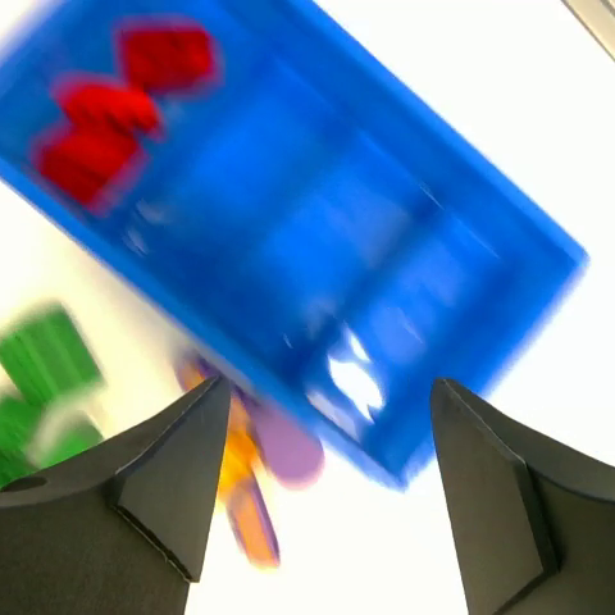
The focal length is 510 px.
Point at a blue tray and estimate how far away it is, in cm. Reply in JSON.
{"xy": [344, 253], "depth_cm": 37.7}
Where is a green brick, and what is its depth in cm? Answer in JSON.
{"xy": [44, 355], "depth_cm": 34.0}
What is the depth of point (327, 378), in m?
0.38
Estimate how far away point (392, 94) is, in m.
0.31
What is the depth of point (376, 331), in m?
0.38
